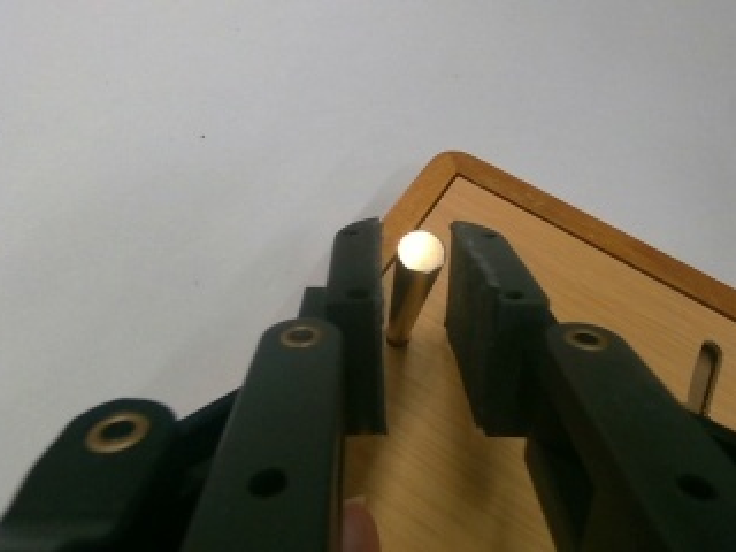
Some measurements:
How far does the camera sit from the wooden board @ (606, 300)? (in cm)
12.3

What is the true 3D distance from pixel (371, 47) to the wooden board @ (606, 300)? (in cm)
13.7

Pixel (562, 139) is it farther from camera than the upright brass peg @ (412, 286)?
Yes

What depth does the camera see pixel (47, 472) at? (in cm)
5.3

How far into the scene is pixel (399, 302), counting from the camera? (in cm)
8.7

